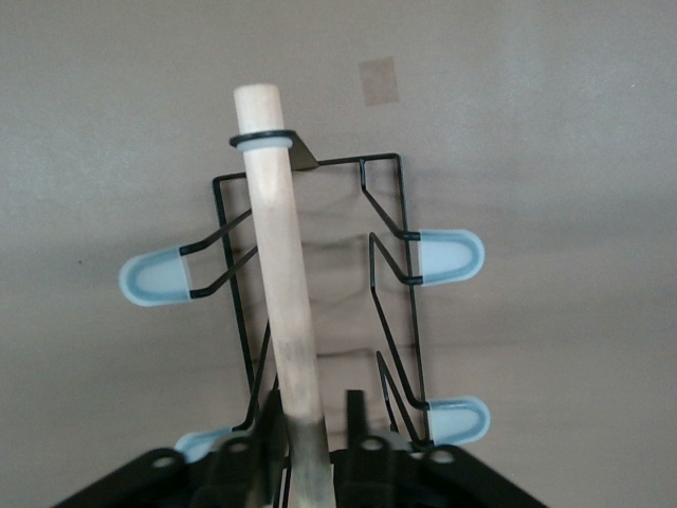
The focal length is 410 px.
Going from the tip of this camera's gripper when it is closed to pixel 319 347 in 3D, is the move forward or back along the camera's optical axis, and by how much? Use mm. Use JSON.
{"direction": "forward", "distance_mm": 146}

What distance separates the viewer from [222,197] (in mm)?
291

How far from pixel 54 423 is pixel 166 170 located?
0.220 metres

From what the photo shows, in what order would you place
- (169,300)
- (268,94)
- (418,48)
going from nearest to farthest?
(268,94), (169,300), (418,48)

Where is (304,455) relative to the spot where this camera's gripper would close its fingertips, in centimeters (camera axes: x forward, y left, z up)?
(-3.4, 0.2, -0.1)

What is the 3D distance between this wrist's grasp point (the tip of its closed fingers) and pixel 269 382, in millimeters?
161

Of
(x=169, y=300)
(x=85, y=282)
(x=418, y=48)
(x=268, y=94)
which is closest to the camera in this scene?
(x=268, y=94)

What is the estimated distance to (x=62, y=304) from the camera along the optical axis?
304mm

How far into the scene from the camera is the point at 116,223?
294 mm

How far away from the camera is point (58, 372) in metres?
0.313

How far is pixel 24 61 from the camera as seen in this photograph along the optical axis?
10.80 inches

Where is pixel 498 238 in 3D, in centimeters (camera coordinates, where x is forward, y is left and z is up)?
(29.7, -11.4, 1.4)

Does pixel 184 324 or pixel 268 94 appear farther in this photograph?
pixel 184 324

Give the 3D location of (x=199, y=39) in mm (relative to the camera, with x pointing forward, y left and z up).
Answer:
(272, 95, 147)

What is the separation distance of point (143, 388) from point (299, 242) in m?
0.261

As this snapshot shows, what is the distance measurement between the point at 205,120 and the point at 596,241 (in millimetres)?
292

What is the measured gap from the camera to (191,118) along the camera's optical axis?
0.281m

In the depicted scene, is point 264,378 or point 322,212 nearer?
point 322,212

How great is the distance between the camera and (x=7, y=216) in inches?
11.50

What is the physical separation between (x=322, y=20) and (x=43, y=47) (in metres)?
0.187

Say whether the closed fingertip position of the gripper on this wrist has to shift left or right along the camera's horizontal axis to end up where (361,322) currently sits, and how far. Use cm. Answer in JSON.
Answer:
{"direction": "right", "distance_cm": 2.5}

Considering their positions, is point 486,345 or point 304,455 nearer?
point 304,455

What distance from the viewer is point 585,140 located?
28.5 centimetres

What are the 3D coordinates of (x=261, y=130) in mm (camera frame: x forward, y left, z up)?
(112, 22, 35)

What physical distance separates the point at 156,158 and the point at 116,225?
57 mm

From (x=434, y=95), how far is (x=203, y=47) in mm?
159

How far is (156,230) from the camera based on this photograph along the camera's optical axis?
29.5 cm
